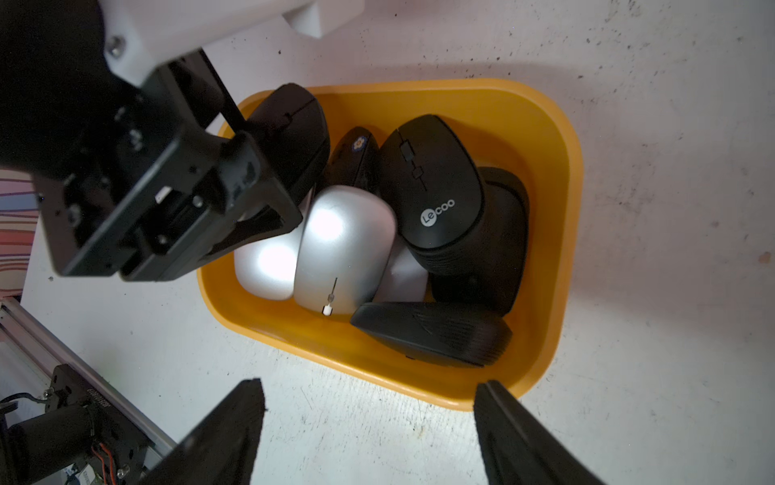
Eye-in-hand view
- left-right and up-down from the gripper axis to the rounded silver mouse near (342, 248): 0.9 inches to the left; 0.3 inches up
- fingertip plane to the black plastic Lecoo mouse near (437, 189): 3.6 inches
- the black plastic Lecoo mouse near (437, 189) left-right offset from the fingertips: 1.4 inches to the right
- Up/down (gripper camera) from the gripper's centerline to the black plastic Lecoo mouse near (437, 189): Up
